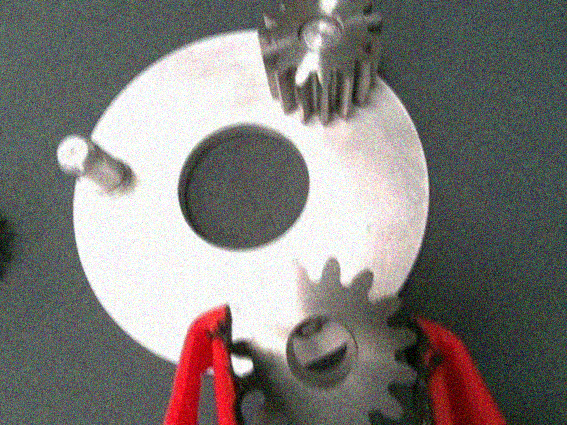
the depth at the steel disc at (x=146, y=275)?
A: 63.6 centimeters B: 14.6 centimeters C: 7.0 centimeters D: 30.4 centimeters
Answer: B: 14.6 centimeters
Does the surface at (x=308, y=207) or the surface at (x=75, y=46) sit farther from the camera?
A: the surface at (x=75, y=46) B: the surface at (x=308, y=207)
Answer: A: the surface at (x=75, y=46)
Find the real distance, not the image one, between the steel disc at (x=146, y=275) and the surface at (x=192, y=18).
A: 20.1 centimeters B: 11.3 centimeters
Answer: B: 11.3 centimeters
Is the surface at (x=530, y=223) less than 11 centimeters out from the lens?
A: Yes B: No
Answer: B: No
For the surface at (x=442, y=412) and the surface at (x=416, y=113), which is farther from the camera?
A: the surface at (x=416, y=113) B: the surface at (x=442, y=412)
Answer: A: the surface at (x=416, y=113)
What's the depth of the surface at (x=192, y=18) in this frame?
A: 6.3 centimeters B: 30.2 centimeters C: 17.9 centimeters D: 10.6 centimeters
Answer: C: 17.9 centimeters
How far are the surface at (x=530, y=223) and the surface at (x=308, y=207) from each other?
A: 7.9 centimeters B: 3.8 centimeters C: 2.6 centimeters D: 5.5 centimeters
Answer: A: 7.9 centimeters
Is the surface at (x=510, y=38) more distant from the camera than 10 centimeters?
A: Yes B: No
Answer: A: Yes
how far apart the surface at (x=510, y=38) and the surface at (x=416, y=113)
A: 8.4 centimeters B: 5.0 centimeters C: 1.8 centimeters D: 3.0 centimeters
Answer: B: 5.0 centimeters
